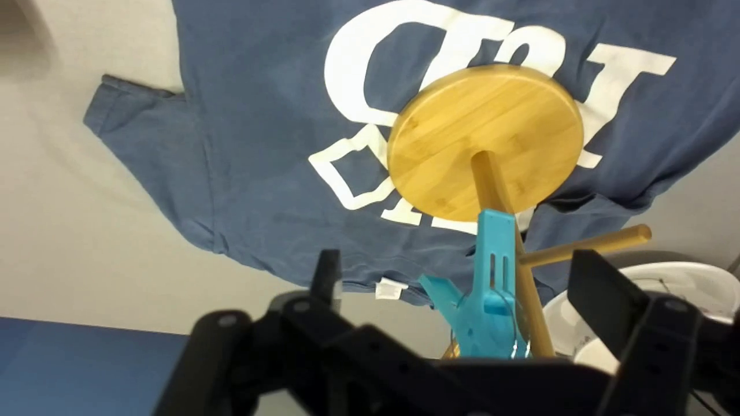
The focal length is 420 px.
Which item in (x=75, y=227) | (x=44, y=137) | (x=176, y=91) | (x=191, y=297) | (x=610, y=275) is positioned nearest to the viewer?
(x=610, y=275)

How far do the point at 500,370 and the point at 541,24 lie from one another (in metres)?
0.270

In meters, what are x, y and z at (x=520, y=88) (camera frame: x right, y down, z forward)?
(0.110, -0.089, 0.314)

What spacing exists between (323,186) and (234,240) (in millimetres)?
135

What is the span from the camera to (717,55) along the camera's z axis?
299mm

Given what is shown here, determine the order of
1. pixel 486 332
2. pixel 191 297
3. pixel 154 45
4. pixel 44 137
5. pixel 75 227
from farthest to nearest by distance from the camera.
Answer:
pixel 191 297 > pixel 75 227 > pixel 44 137 > pixel 154 45 > pixel 486 332

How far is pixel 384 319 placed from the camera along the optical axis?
0.587 meters

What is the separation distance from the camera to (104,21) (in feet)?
0.971

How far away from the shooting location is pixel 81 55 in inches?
12.41

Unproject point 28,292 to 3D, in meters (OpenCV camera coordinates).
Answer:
(-0.456, 0.111, 0.565)

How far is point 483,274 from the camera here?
0.234 meters

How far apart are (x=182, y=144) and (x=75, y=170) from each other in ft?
0.392

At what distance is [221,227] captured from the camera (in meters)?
0.453

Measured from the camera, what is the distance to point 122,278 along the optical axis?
1.767 feet

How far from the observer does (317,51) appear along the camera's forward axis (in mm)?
308

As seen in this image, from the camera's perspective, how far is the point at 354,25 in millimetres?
294

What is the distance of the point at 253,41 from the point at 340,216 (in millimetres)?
191

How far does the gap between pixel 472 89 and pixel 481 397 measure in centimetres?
27.7

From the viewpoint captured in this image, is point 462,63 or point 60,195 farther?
point 60,195

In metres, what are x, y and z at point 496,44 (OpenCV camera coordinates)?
(0.089, -0.117, 0.302)

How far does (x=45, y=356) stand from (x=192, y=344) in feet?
3.088

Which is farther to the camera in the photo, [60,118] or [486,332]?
[60,118]

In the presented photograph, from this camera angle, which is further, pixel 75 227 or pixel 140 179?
pixel 75 227
